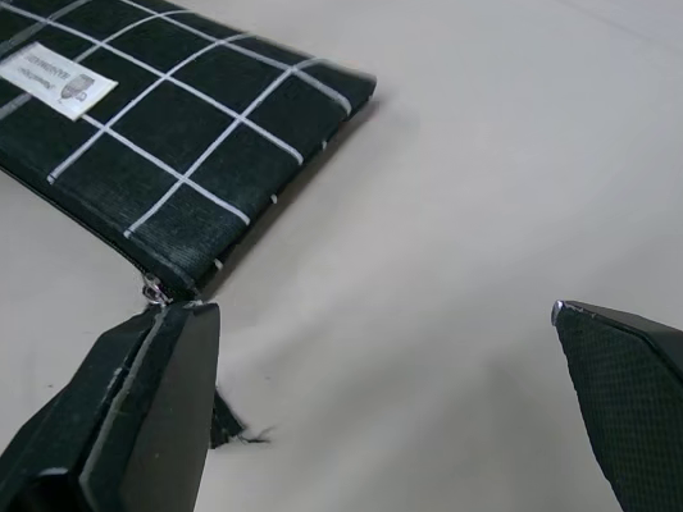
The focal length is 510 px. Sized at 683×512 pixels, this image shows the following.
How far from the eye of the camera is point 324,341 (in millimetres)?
168

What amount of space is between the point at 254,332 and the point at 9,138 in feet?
0.416

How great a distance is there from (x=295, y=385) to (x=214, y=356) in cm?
6.9

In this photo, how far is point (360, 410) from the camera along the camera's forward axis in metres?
0.154

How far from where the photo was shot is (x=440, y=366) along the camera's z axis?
6.29 inches

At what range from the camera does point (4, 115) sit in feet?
0.663

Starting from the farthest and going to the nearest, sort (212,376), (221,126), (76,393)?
(221,126)
(212,376)
(76,393)

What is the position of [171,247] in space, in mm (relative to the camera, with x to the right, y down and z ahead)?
(-57, -3, 167)

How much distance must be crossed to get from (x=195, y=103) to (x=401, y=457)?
0.506 ft

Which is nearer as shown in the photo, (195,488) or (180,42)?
(195,488)

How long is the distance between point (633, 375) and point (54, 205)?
191 mm

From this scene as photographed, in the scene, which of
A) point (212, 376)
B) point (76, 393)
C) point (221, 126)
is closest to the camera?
point (76, 393)

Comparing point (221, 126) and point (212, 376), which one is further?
point (221, 126)

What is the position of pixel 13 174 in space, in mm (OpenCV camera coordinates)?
(-130, -32, 197)

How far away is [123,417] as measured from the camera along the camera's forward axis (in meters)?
0.059

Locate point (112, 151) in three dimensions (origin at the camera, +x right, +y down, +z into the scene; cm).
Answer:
(-8.7, -4.0, 19.1)

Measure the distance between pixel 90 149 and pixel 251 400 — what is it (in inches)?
4.55

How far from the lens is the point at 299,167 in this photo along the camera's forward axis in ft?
0.618

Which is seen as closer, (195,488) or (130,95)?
(195,488)

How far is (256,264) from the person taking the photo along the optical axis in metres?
0.186

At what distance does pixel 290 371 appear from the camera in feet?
0.531

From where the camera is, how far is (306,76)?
0.213 metres

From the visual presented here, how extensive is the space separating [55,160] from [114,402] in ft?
0.528
